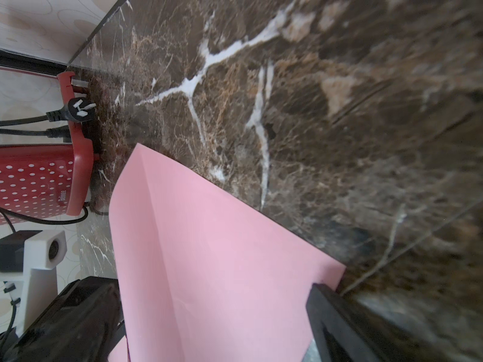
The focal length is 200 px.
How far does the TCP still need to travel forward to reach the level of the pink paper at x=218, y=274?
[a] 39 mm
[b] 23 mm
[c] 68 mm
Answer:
[a]
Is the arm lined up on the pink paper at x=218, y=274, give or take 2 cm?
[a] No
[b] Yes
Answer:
[a]
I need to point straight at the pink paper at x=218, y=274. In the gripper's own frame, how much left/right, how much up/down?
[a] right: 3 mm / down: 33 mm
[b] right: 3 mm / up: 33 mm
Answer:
[a]
